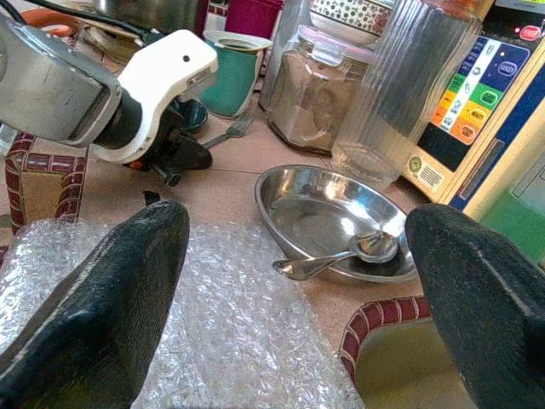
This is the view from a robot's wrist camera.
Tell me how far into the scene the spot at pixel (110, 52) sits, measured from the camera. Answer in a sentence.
The depth is 0.546m.
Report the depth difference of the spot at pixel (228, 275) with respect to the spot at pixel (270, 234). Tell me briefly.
Roughly -0.049m.
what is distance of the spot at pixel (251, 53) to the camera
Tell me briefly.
Around 0.438m.
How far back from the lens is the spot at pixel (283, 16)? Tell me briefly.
Maybe 0.516m.
